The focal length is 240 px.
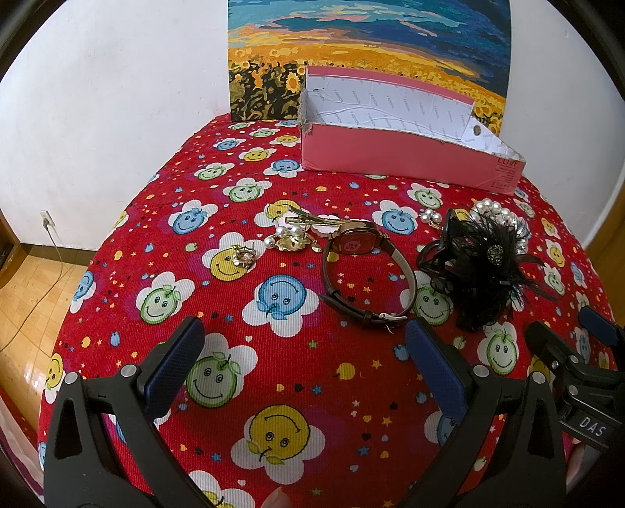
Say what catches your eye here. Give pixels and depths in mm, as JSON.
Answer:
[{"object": "pink open box", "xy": [391, 152], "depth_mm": 201}, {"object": "gold clip", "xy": [313, 221], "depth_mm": 165}, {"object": "brown-strap watch", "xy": [363, 270], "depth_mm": 147}, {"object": "sunflower painting", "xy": [371, 51], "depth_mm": 263}]

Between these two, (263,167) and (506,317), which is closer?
(506,317)

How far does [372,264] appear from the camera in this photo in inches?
5.90

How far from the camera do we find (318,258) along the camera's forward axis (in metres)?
0.154

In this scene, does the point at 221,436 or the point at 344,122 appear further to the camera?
the point at 344,122

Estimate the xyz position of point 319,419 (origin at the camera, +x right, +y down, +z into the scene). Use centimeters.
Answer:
(0.7, 7.5, 8.8)

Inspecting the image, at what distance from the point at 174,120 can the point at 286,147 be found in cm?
31.7

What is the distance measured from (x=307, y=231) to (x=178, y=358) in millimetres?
117

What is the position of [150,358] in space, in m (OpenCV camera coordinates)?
(-0.057, 0.041, 0.070)

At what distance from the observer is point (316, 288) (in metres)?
0.136

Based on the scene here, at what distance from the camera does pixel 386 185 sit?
0.210 m

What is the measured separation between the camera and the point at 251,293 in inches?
5.28

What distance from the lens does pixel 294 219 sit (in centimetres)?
16.6

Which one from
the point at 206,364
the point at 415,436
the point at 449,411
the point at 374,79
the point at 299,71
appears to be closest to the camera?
the point at 449,411

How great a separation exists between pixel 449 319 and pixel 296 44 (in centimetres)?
39.1

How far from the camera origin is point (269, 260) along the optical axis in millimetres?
152

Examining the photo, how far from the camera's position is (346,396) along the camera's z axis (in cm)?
9.5

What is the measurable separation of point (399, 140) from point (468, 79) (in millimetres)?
285
